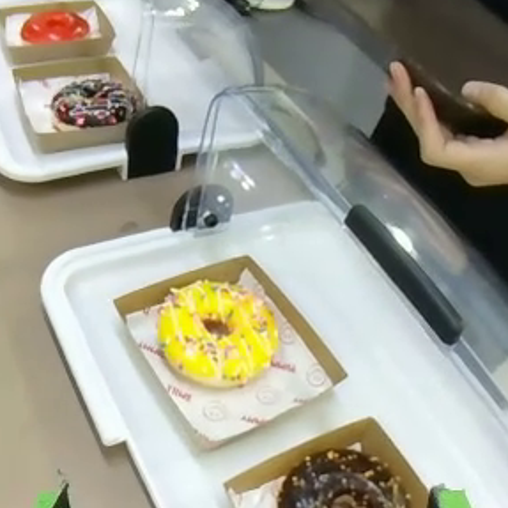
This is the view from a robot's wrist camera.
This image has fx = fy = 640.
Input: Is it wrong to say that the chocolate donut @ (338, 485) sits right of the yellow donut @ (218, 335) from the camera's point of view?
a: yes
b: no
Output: b
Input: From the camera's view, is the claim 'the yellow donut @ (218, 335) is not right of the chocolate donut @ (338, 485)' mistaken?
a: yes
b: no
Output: b
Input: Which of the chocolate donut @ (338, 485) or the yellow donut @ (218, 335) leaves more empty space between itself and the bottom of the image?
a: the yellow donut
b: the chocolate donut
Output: a
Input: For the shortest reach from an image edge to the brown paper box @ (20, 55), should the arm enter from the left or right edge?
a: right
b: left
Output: b
